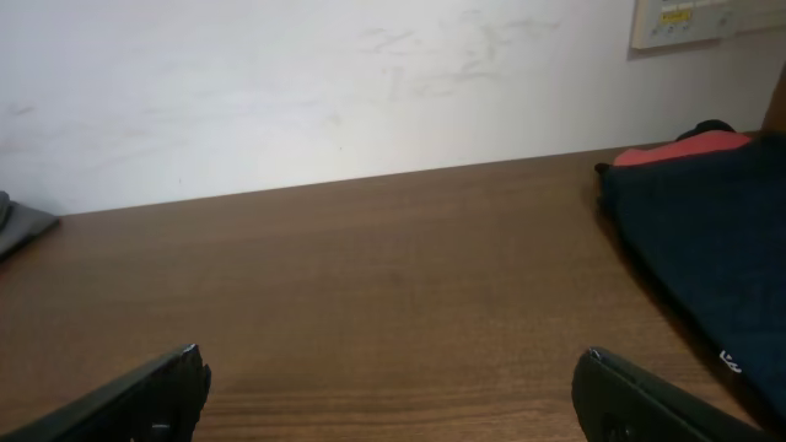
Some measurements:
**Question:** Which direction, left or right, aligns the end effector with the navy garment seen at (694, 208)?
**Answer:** Right

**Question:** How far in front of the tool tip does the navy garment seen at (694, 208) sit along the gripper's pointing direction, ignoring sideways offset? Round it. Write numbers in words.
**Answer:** Twenty-nine centimetres

